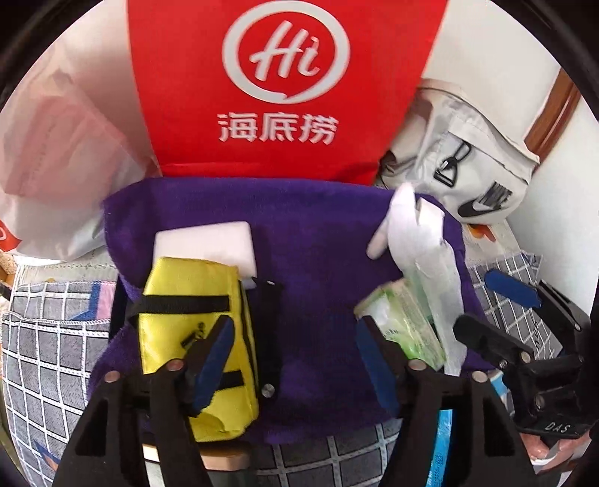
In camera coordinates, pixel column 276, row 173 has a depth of 208 mm.
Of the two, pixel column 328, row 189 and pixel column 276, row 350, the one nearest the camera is pixel column 276, row 350.
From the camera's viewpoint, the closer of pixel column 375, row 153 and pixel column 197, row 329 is pixel column 197, row 329.
